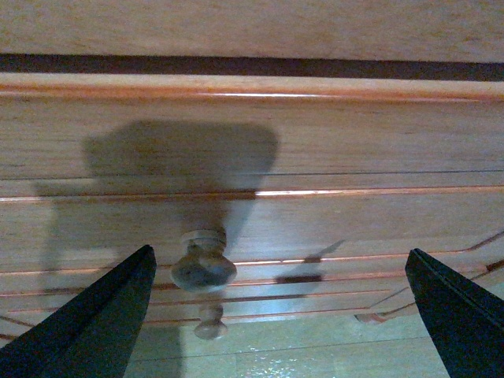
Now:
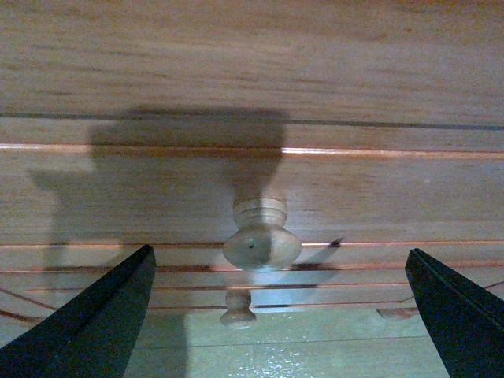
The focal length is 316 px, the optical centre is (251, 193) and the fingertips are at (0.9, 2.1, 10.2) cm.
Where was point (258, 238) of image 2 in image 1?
[194, 265]
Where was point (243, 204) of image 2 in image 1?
[187, 234]
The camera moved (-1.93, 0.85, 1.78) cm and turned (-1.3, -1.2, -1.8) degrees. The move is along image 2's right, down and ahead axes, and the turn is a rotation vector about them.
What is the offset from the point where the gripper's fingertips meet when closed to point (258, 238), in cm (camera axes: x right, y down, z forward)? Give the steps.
Match in image 1: (194, 265)
Lens distortion: small
Without the rotation = (194, 265) rotated by (1.3, 1.2, 1.8) degrees = (199, 256)
Shift in x = 199 - 258 = -59 px
Pixels from centre = 199 - 251 = -52 px
Depth = (focal length * move right - pixels from centre * move ahead) / shift = (316 * (-1.93) - (-52) * 1.78) / (-59) = (-609.88 - (-92.56)) / (-59) = -517.32 / (-59) = 8.8 cm
Right of the camera = (x - centre x) * depth / focal length = (258 - 251) * 8.8 / 316 = 0.2 cm
Down from the camera = (y - centre y) * depth / focal length = (238 - 193) * 8.8 / 316 = 1.3 cm
Offset = (right, down, depth) - fingertips = (0.2, 1.3, 8.8) - (0.9, 2.1, 10.2) = (-0.7, -0.8, -1.4) cm
Between the fingers? maybe
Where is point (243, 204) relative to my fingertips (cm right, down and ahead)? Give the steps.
Match in image 1: (187, 234)
Lens distortion: small
Without the rotation = (187, 234) rotated by (1.3, 1.2, 1.8) degrees = (193, 225)
Shift in x = 193 - 243 = -50 px
Pixels from centre = 193 - 251 = -58 px
Depth = (focal length * move right - pixels from centre * move ahead) / shift = (316 * (-1.93) - (-58) * 1.78) / (-50) = (-609.88 - (-103.24)) / (-50) = -506.64 / (-50) = 10.1 cm
Right of the camera = (x - centre x) * depth / focal length = (243 - 251) * 10.1 / 316 = -0.3 cm
Down from the camera = (y - centre y) * depth / focal length = (204 - 193) * 10.1 / 316 = 0.4 cm
Offset = (right, down, depth) - fingertips = (-0.3, 0.4, 10.1) - (0.9, 2.1, 10.2) = (-1.2, -1.7, -0.1) cm
Between the fingers? maybe
